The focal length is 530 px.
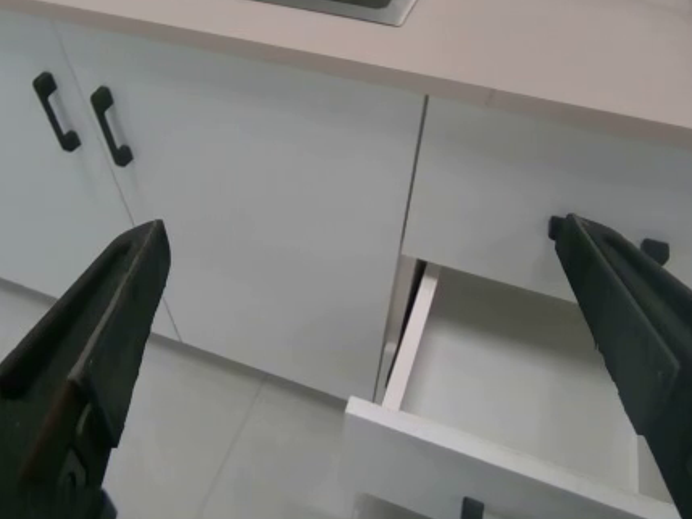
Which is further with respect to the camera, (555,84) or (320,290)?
(320,290)

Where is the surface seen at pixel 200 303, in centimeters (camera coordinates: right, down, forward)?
(-22.8, 6.9, 80.6)

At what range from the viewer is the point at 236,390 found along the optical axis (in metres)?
0.996

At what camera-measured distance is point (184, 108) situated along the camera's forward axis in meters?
0.511

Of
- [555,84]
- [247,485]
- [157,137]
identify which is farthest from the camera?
[247,485]

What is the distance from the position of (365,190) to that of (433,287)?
156mm

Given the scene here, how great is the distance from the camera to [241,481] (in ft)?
2.964

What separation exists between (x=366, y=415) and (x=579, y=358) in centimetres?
37.4

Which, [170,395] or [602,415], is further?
[170,395]

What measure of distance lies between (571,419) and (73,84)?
701mm

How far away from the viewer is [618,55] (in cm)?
43.9

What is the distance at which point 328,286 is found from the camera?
0.663 m

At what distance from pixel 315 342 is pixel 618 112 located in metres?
0.526

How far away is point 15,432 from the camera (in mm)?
69

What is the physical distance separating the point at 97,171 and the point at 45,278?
39.6 cm

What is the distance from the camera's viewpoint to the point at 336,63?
40.7cm

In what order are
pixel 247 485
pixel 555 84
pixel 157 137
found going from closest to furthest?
pixel 555 84 → pixel 157 137 → pixel 247 485

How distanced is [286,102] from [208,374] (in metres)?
0.690

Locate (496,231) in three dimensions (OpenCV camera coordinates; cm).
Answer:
(14.4, -2.8, 50.8)

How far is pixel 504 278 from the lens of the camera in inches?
21.74

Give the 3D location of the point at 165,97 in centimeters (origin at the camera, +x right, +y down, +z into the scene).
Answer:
(-18.0, -16.1, 50.8)

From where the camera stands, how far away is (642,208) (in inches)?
17.21

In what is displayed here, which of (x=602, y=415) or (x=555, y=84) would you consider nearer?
(x=555, y=84)
